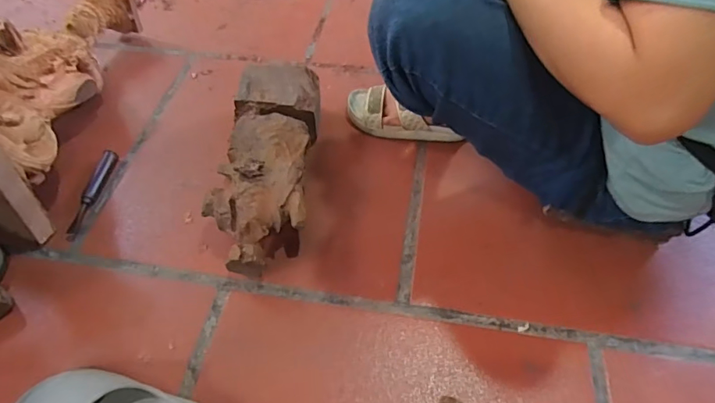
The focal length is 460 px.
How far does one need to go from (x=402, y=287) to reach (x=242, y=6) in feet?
2.746

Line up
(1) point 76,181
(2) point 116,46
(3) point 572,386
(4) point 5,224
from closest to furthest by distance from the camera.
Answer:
(3) point 572,386
(4) point 5,224
(1) point 76,181
(2) point 116,46

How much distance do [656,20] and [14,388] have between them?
0.795m

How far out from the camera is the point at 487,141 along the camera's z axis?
512 mm

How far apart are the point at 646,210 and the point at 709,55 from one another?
25.5 centimetres

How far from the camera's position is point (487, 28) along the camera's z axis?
1.352ft

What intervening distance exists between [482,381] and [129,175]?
26.62 inches

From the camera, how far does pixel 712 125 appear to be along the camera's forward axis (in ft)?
1.478

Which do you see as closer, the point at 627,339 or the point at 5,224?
the point at 627,339

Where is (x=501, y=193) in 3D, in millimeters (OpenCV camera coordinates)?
(234, -13, 749)

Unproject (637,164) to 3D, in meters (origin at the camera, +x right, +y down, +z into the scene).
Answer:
(0.301, -0.040, 0.497)

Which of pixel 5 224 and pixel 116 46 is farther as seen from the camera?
pixel 116 46

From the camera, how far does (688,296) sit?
25.47 inches

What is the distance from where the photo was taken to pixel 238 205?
66.6 cm

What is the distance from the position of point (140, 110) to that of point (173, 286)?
47.1 cm

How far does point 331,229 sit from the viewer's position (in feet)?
2.393

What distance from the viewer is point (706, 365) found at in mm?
588

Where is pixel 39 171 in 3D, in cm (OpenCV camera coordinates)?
(-50.4, -4.8, 73.1)

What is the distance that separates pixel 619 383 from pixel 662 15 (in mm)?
455

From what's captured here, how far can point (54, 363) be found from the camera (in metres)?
0.624

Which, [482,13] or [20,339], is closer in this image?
[482,13]

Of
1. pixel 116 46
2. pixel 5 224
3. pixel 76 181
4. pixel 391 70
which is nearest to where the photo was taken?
pixel 391 70

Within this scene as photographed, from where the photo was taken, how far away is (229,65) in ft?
3.342
